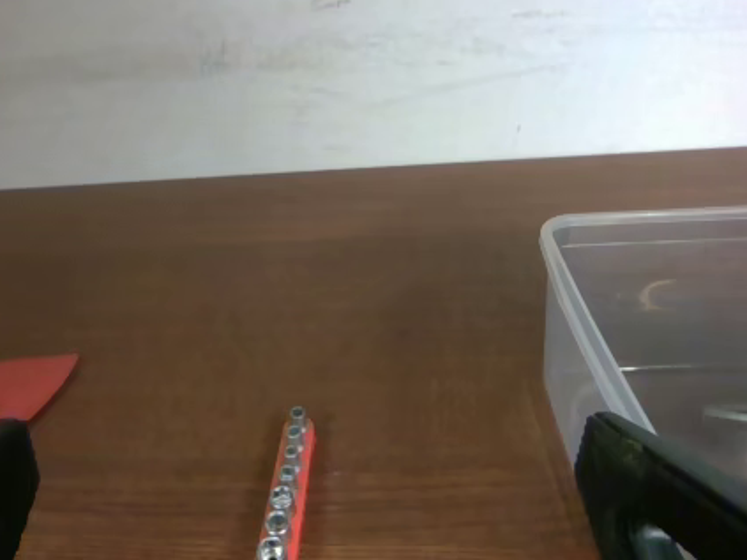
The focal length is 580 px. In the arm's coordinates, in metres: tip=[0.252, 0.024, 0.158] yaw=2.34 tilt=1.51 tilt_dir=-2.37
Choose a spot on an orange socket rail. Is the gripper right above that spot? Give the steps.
Orange socket rail: pixel (292, 470)
Spot straight below the gripper: below the picture
Offset right in the picture: about -0.022 m
Offset up in the picture: about 0.118 m
Picture right, in the arm's axes = (cos(yaw), sin(yaw)) = (cos(2.34), sin(2.34)) = (-0.696, 0.718)
Picture up, in the arm's axes = (-sin(yaw), cos(yaw)) = (-0.718, -0.696)
Move = offset right * picture right + offset up * picture up = -0.022 * (-0.696, 0.718) + 0.118 * (-0.718, -0.696) = (-0.069, -0.098) m
New position = tip + move = (0.252, 0.024) + (-0.069, -0.098) = (0.183, -0.074) m
Length of the move = sqrt((-0.069)^2 + (-0.098)^2) = 0.120 m
Lined up (within 0.02 m)? 0.120 >= 0.02, so no
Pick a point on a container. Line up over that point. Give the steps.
Container: pixel (684, 336)
Spot straight below the gripper: below the picture
Offset right in the picture: about 0.201 m
Offset up in the picture: about 0.190 m
Picture right, in the arm's axes = (cos(yaw), sin(yaw)) = (cos(2.34), sin(2.34)) = (-0.696, 0.718)
Picture up, in the arm's axes = (-sin(yaw), cos(yaw)) = (-0.718, -0.696)
Move = offset right * picture right + offset up * picture up = 0.201 * (-0.696, 0.718) + 0.190 * (-0.718, -0.696) = (-0.276, 0.012) m
New position = tip + move = (0.252, 0.024) + (-0.276, 0.012) = (-0.024, 0.036) m
Length of the move = sqrt((-0.276)^2 + 0.012^2) = 0.276 m
Lined up already (within 0.02 m)? 0.276 >= 0.02, so no
